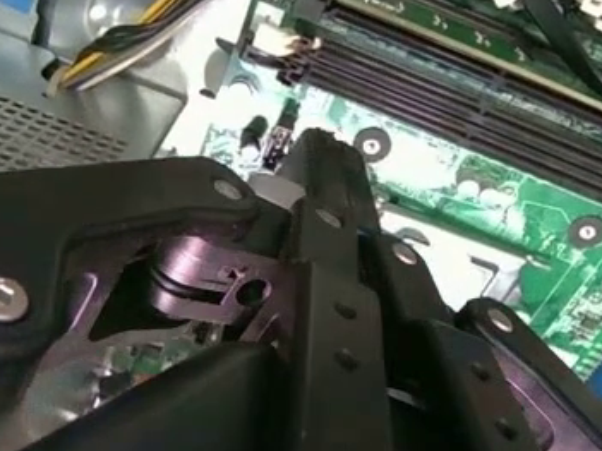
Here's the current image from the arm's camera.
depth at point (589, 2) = 163 millimeters.
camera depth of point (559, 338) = 243 millimeters.
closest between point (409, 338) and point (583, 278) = Point (409, 338).
